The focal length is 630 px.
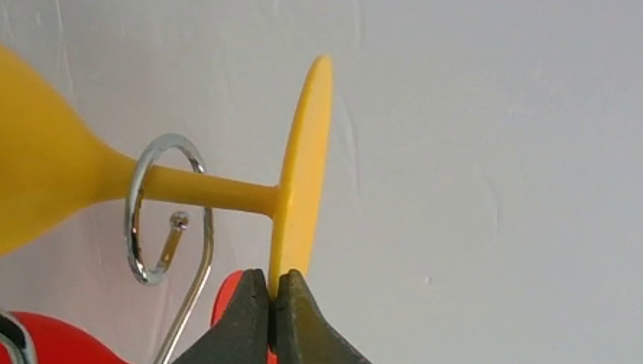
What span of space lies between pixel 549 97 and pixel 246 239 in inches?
6.42

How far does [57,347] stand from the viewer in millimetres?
248

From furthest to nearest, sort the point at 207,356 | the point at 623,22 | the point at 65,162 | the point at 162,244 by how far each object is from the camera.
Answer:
the point at 162,244 > the point at 623,22 > the point at 65,162 > the point at 207,356

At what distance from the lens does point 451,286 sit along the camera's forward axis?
12.66 inches

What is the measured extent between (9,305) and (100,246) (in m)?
0.07

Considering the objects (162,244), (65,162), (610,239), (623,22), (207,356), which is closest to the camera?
(207,356)

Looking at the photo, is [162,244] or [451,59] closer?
[451,59]

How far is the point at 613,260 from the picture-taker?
31.0 cm

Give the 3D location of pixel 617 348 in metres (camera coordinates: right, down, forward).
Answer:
(0.148, 0.084, 0.320)

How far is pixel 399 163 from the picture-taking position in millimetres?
310

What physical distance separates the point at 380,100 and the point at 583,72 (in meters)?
0.09

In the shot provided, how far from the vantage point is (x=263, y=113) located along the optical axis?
1.021ft

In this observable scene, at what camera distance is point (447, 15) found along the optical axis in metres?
0.29

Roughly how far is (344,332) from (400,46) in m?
0.15

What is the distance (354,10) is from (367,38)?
0.01 m

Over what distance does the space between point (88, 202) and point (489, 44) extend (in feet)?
0.65

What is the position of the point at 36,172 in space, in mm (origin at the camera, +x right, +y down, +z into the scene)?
(-76, -3, 162)

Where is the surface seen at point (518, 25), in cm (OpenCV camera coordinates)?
(8.8, -7.0, 29.0)

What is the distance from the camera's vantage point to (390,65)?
0.983ft

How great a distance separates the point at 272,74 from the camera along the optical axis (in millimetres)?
306

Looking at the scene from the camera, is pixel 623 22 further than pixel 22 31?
No

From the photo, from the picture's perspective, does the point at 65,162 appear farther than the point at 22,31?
No

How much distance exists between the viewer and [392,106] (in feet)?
1.00
